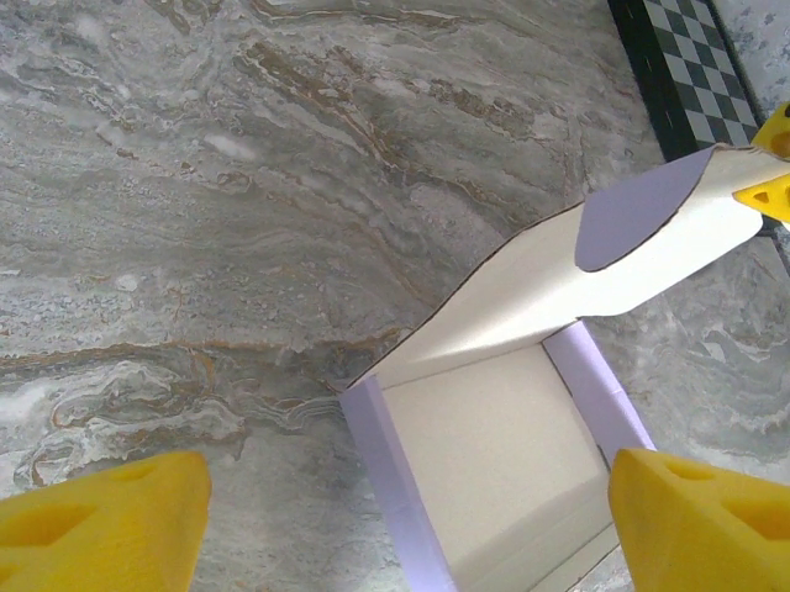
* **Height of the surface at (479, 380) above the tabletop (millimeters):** 19
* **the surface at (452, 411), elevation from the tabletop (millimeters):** 24
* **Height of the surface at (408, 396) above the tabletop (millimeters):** 23
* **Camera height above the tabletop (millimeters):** 295
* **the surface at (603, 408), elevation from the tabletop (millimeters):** 35
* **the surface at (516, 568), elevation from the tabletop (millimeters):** 37
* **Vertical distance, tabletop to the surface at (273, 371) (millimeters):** 0
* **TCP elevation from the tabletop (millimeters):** 207
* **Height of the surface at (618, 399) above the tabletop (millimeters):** 48
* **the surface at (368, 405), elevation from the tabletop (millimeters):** 47
